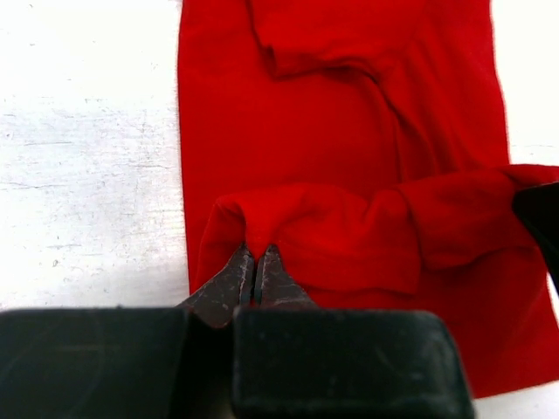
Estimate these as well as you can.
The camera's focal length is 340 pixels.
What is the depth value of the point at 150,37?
Looks like 0.194 m.
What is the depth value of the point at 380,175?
Looks like 0.211 m.
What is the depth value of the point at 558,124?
Looks like 0.249 m.
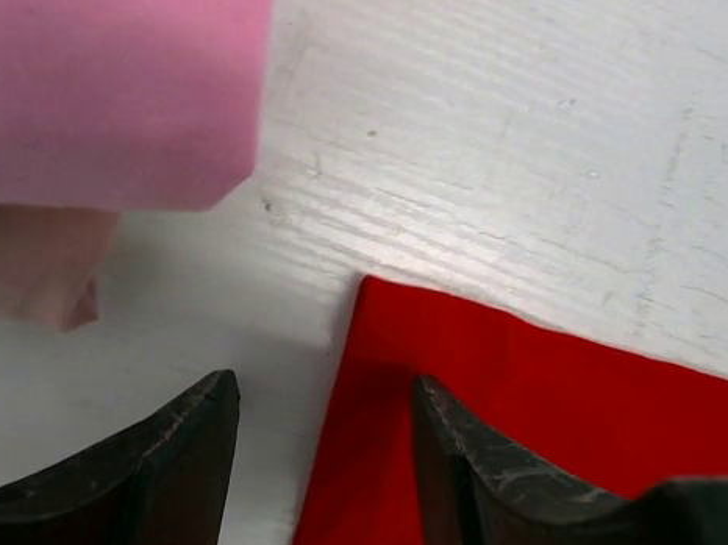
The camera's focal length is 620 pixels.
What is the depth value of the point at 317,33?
Looks like 0.149 m.
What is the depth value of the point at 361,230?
Looks like 0.155 m.
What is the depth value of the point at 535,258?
Looks like 0.166 m.
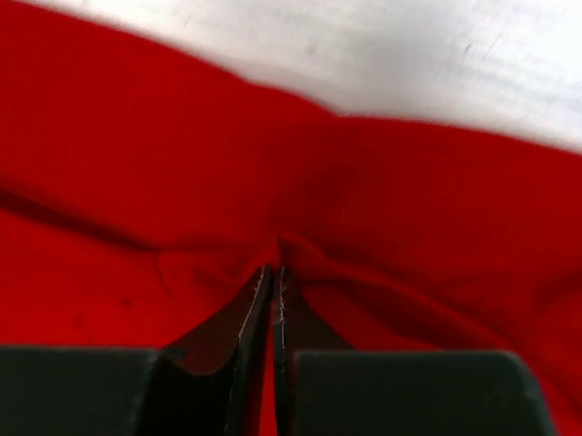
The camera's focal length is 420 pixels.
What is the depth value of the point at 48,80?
Looks like 0.166 m.
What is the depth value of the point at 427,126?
Looks like 0.140 m.
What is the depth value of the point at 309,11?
Looks like 0.136 m.
